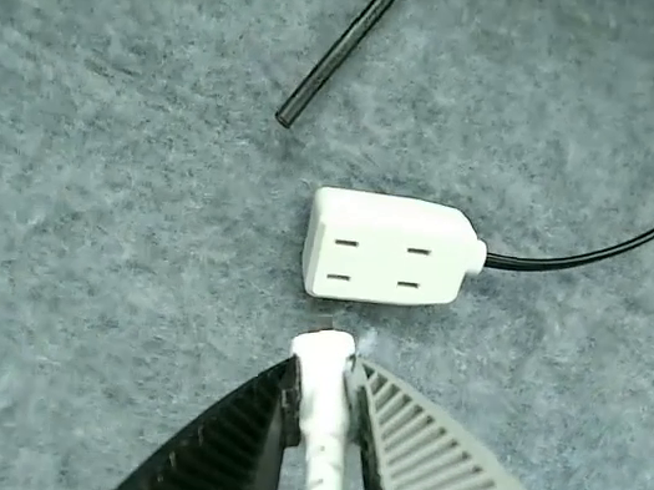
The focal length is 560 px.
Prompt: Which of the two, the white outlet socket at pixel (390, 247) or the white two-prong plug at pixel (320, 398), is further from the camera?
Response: The white outlet socket is further away.

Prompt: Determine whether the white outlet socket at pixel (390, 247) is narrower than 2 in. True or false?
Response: True.

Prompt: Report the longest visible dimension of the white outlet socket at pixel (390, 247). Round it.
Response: About 6 cm, I think.

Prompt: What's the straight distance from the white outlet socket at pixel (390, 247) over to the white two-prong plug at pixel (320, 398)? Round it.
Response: That's roughly 6 cm.

